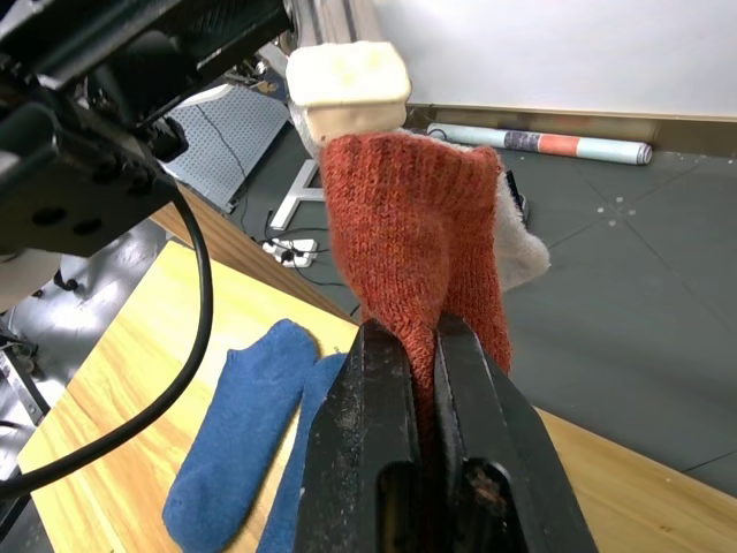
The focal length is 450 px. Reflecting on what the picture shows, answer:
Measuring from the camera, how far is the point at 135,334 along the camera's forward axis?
0.500m

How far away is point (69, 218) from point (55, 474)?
0.290ft

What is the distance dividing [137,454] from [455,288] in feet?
1.349

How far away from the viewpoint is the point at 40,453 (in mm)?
478

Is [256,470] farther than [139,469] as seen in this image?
No

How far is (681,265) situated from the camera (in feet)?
2.722

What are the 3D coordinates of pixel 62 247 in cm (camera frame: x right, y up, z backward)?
(-6.9, 0.5, -10.0)

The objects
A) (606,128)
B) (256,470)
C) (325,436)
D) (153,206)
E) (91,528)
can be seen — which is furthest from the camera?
(606,128)

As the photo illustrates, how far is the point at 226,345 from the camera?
40.9 centimetres

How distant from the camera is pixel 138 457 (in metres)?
0.397

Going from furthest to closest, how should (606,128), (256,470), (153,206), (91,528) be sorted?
(606,128), (91,528), (256,470), (153,206)

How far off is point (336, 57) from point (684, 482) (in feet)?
0.771

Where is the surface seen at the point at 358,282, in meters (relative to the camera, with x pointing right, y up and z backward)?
(-0.002, -0.002, -0.083)

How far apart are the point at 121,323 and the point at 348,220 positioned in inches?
21.20

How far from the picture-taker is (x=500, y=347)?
0.110 meters

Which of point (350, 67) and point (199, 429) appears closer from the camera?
point (350, 67)

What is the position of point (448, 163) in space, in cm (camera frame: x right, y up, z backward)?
(1.5, 2.0, -8.4)

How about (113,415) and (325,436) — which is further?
(113,415)

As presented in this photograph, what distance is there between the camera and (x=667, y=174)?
0.920 meters

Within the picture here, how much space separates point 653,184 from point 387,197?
3.414ft

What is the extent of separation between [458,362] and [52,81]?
0.091m

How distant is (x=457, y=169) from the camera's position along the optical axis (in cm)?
8.6

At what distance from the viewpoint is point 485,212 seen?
3.69 inches
